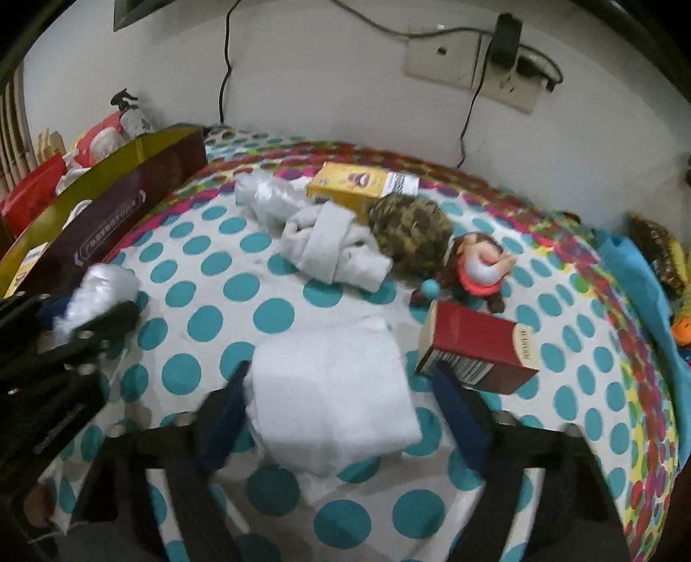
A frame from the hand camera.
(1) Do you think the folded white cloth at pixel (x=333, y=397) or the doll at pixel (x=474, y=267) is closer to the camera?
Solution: the folded white cloth
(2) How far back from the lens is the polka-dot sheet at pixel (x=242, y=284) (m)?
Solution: around 0.164 meters
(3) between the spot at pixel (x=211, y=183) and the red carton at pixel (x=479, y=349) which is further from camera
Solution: the spot at pixel (x=211, y=183)
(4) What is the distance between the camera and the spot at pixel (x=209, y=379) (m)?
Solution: around 0.122 meters
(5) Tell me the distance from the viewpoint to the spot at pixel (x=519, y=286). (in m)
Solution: around 0.178 meters
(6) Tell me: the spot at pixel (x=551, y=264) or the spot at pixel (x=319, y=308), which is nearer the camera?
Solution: the spot at pixel (x=319, y=308)
